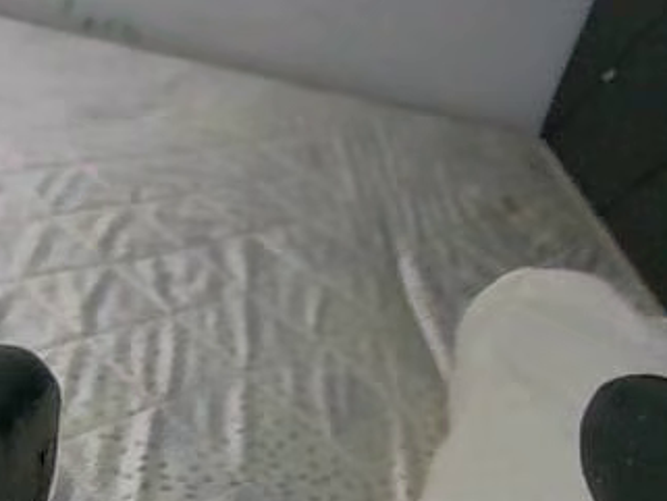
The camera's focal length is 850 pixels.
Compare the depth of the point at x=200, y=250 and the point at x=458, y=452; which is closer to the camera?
point at x=458, y=452
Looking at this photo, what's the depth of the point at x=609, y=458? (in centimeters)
9.8
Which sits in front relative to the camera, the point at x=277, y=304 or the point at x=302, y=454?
point at x=302, y=454
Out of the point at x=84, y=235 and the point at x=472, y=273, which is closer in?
point at x=84, y=235
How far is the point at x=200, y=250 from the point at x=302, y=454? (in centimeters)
29.3
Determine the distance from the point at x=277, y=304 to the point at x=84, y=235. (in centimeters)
20.2
